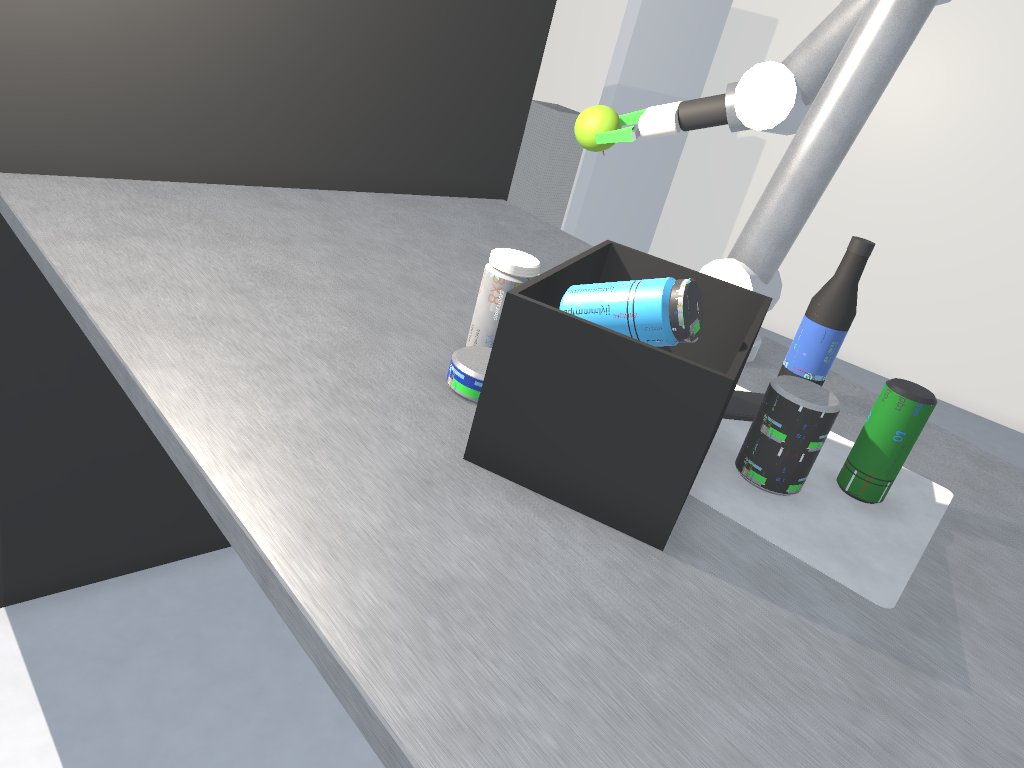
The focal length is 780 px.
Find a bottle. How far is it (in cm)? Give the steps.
Pixel: (828, 318)
Opposite edges: (810, 301), (852, 321)
Apparent span = sqrt((852 - 810)^2 + (321 - 301)^2) = 47 px
Physical span: about 6.0 cm
Depth = focal length * physical span / apparent span = 780 * 6.0 / 47 = 99.6 cm
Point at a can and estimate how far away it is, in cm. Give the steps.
Pixel: (886, 440)
Opposite edges: (854, 498), (916, 384)
Apparent span = sqrt((916 - 854)^2 + (498 - 384)^2) = 130 px
Physical span: about 13.9 cm
Depth = focal length * physical span / apparent span = 780 * 13.9 / 130 = 83.4 cm
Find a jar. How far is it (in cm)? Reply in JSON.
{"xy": [642, 308], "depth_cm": 67.2}
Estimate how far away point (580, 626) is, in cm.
56.6
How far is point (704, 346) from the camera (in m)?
0.90
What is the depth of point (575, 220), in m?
2.98
